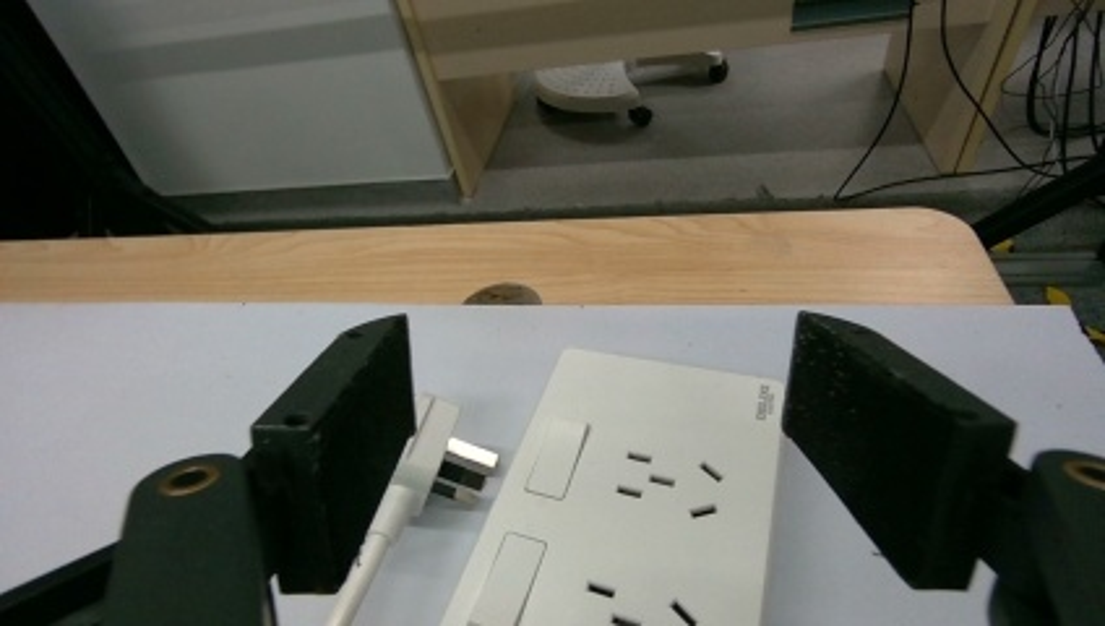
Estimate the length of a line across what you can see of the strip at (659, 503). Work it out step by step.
Physical span ≈ 8.6 cm
Edge pixels: (500, 486), (772, 515)
Span in the image = sqrt((772 - 500)^2 + (515 - 486)^2) = 274 px
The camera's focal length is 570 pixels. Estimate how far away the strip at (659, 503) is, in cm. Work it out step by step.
Depth = focal length * physical span / span in the image = 570 * 8.6 / 274 = 17.9 cm
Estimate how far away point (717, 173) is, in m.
1.449
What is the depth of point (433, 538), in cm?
20.8
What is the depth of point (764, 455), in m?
0.182
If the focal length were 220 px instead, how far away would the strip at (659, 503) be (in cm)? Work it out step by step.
Depth = focal length * physical span / span in the image = 220 * 8.6 / 274 = 6.9 cm
